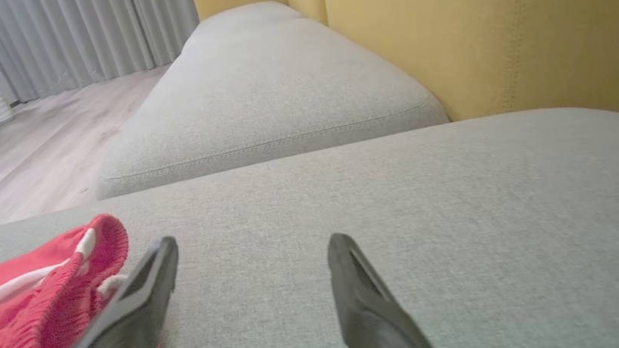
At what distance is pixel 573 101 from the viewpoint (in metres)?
0.507

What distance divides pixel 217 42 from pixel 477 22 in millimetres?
897

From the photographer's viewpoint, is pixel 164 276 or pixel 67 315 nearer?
pixel 164 276

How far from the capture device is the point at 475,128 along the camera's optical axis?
39.1 cm

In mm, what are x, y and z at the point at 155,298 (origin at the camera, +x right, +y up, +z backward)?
(-36, -29, -80)

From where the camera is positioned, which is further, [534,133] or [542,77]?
[542,77]

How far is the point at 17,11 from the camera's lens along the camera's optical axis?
119.61 inches

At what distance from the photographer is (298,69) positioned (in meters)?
0.731

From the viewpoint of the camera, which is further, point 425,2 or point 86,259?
point 425,2

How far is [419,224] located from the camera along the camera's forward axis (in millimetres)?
248

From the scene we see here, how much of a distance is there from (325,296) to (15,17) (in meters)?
4.130

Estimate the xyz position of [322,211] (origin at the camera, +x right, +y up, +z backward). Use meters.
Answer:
(0.009, -0.028, -0.274)

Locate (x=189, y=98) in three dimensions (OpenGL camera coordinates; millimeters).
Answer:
(-227, 144, -700)

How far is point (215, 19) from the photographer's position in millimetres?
2164

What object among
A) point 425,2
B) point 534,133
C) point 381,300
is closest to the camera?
point 381,300

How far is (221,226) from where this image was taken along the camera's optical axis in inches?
10.73

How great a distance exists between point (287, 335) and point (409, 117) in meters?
0.438

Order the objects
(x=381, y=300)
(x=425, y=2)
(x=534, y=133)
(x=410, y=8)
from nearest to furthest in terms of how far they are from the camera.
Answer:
(x=381, y=300) → (x=534, y=133) → (x=425, y=2) → (x=410, y=8)

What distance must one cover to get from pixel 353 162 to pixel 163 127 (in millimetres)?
375

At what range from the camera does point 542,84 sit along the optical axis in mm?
503

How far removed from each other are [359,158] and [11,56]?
4.100 m

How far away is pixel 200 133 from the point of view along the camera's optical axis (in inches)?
22.02

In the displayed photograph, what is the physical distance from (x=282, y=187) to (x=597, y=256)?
20.5 cm
